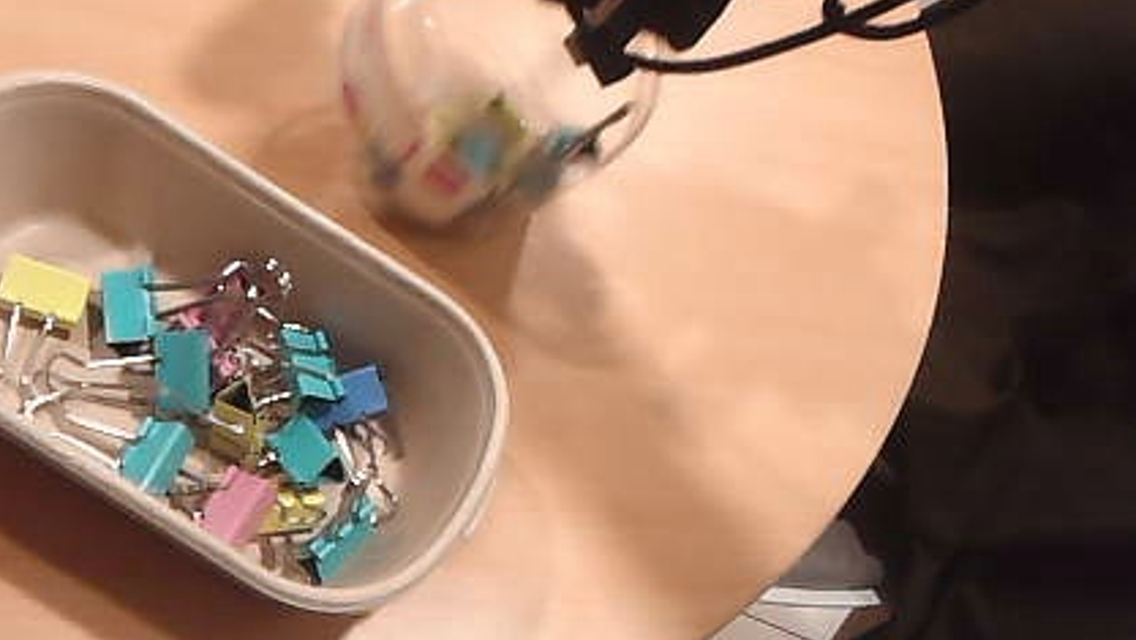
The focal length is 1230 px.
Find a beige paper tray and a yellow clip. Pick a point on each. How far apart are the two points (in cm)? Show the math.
Beige paper tray: pixel (44, 164), depth ≈ 38.2 cm
Yellow clip: pixel (50, 292), depth ≈ 37.7 cm
Offset in the image plane ≈ 4.0 cm
Depth offset = 38.2 − 37.7 = 0.5 cm
Straight-line distance = √(offset in the image plane² + depth offset²) = √(4.0² + 0.5²) = 4.0 cm
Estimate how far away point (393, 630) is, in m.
0.38
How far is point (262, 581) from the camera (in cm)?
31.7
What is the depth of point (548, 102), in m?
0.39
